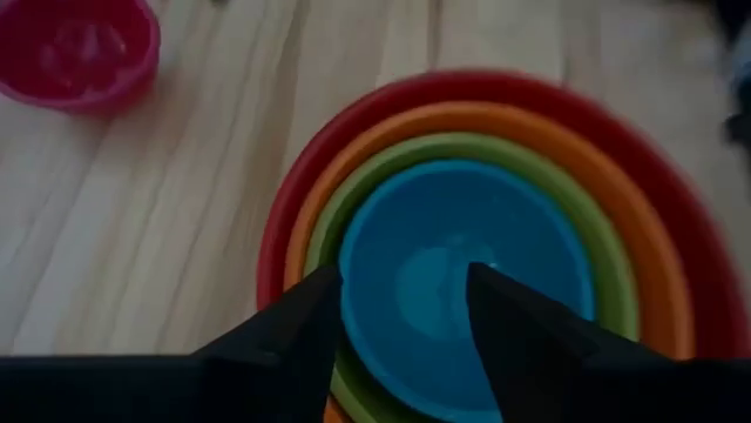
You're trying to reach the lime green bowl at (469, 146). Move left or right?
Right.
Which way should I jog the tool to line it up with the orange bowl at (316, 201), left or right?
Left.
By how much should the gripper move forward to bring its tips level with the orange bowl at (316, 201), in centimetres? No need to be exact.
10 cm.
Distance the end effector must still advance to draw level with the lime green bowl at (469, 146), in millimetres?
144 mm.
